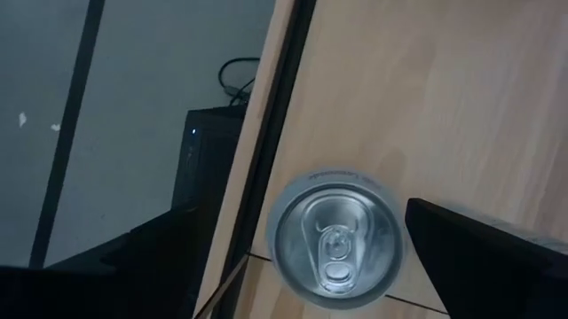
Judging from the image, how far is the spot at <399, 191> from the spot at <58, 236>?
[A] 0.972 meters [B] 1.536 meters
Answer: B
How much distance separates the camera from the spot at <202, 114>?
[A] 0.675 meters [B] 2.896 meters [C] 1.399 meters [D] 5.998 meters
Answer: A
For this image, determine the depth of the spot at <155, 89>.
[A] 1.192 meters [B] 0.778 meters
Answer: A
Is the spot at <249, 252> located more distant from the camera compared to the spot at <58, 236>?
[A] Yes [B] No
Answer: B
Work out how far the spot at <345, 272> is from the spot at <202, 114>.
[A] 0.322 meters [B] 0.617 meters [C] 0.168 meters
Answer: B
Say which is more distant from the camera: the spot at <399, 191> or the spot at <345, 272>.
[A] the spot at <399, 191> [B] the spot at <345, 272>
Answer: A
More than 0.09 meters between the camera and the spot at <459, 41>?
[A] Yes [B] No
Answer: A
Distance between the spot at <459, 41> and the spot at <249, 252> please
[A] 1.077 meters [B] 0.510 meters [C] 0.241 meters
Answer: C
